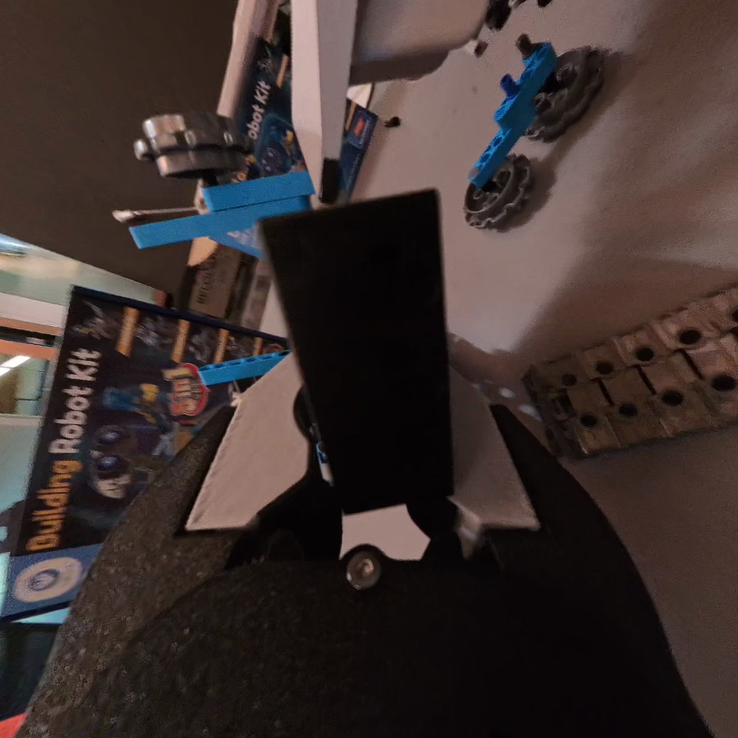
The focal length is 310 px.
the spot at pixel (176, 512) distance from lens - 6.4cm
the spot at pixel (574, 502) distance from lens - 6.6cm
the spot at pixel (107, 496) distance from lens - 32.5cm
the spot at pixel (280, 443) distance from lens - 8.0cm
